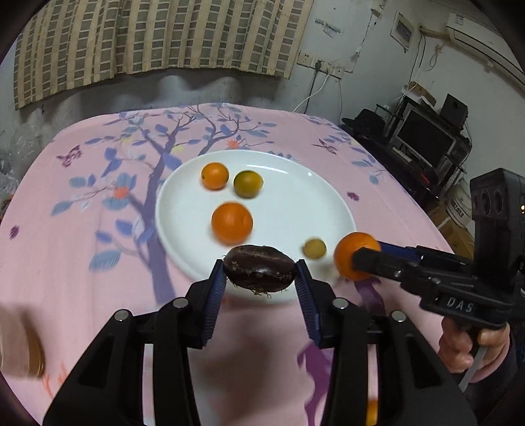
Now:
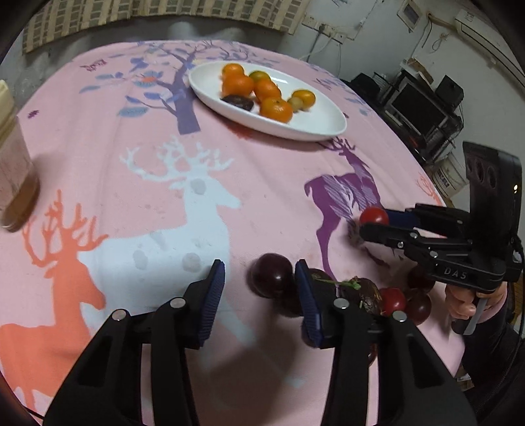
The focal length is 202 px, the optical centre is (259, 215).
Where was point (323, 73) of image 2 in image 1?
[326, 127]
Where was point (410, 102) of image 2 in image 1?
[416, 131]
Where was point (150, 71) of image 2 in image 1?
[123, 174]
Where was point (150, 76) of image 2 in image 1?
[122, 185]
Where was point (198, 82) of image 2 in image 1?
[171, 207]
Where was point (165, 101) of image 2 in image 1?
[137, 239]
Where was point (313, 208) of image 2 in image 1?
[304, 378]
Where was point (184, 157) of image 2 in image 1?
hidden
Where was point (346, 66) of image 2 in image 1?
[348, 103]
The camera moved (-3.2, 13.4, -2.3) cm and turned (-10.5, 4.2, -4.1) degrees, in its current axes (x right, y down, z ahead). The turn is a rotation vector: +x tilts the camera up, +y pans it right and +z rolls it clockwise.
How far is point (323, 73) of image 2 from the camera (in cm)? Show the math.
Match in image 1: (326, 127)
Lens distortion: too large to triangulate
Estimated depth ≈ 57.8 cm
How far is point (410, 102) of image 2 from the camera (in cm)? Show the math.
Match in image 1: (416, 131)
Lens distortion: too large to triangulate
Estimated depth ≈ 101.6 cm
